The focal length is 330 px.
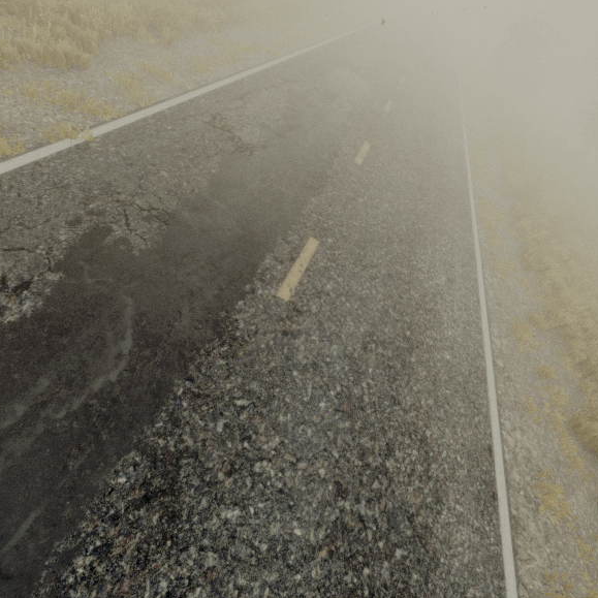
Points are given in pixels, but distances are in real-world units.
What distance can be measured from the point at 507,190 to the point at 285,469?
1330cm

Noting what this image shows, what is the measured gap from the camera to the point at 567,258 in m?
9.79

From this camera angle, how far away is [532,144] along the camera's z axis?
1891 cm

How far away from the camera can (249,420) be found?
326 centimetres

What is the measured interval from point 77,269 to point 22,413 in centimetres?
151

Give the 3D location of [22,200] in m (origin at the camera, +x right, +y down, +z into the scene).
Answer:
(-3.12, -1.11, 3.70)

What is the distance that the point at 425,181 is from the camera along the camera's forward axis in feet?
29.8

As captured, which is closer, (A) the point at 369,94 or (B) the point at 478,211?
(B) the point at 478,211

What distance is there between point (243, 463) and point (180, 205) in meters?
3.44

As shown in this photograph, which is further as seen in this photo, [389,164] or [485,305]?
[389,164]

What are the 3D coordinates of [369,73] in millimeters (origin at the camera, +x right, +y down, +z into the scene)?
(2861, -9194, 13406)

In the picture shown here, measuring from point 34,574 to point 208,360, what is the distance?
188 cm

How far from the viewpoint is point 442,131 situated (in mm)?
13081

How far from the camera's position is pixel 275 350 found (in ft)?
12.6

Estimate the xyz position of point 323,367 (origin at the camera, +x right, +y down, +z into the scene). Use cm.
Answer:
(30, 82, 401)

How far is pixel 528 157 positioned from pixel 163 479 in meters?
21.8

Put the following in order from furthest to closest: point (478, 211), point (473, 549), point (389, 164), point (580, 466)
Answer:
point (478, 211) → point (389, 164) → point (580, 466) → point (473, 549)

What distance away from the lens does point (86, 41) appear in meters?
6.25

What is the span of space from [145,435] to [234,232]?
286 cm

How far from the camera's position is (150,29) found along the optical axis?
316 inches

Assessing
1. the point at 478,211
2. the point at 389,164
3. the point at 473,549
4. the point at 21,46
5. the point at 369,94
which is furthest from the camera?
the point at 369,94

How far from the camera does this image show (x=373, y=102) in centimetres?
1125

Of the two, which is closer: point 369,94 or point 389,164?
point 389,164
